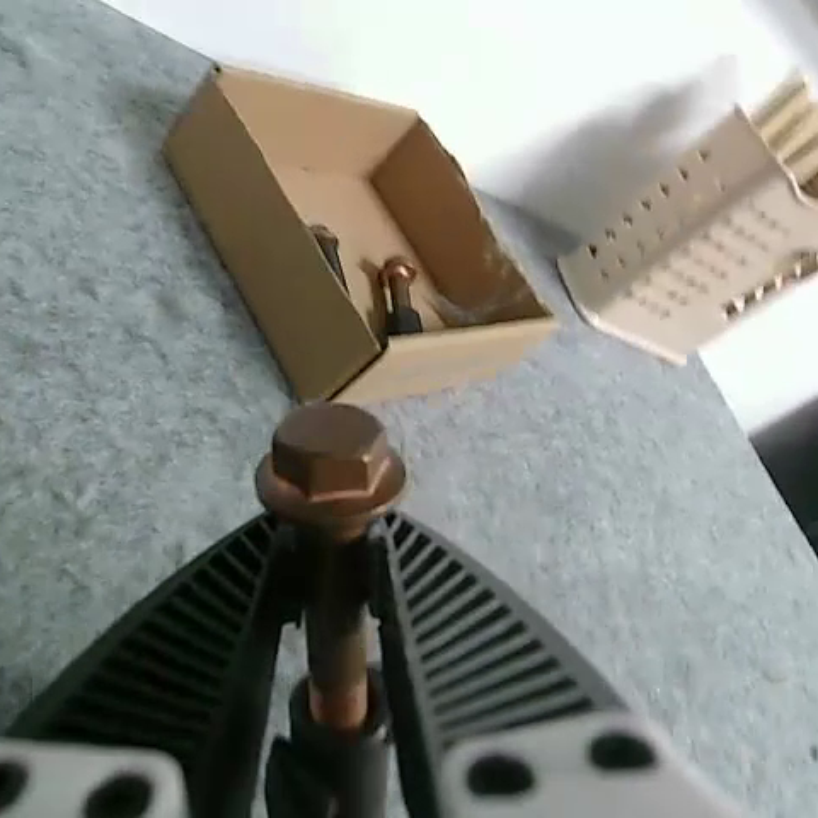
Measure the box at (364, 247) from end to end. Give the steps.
Physical size ≈ 16.9 cm
Edge pixels: (271, 78), (442, 388)
Size in pixels = √((442 − 271)² + (388 − 78)²) = 354 px
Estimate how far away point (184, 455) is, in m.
0.273
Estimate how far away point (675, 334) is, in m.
0.621
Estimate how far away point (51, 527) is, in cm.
22.8
